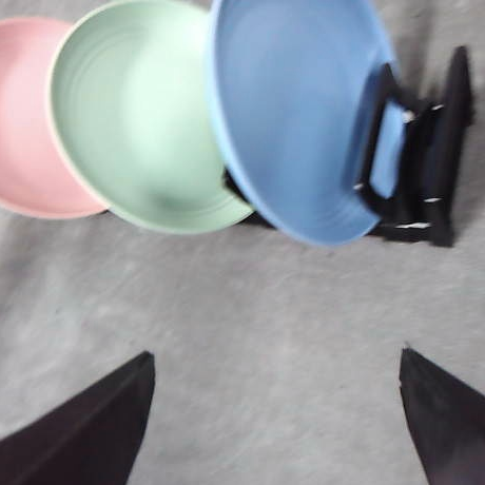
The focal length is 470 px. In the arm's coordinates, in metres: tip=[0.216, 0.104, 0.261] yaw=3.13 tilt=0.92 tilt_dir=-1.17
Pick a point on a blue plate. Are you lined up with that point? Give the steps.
Blue plate: at (293, 63)
Going straight down, the gripper lands at: (442, 438)
Gap right in the picture ≈ -0.046 m
Gap up in the picture ≈ 0.235 m
Picture right, in the arm's axes = (cos(yaw), sin(yaw)) = (cos(3.13), sin(3.13)) = (-1.000, 0.012)
Picture up, in the arm's axes = (-sin(yaw), cos(yaw)) = (-0.012, -1.000)
Move = gap right * picture right + gap up * picture up = -0.046 * (-1.000, 0.012) + 0.235 * (-0.012, -1.000) = (0.043, -0.236) m
New position = tip + move = (0.216, 0.104) + (0.043, -0.236) = (0.259, -0.132) m
Length of the move = sqrt(0.043^2 + (-0.236)^2) = 0.240 m
Lined up (within 0.02 m)? 0.240 >= 0.02, so no
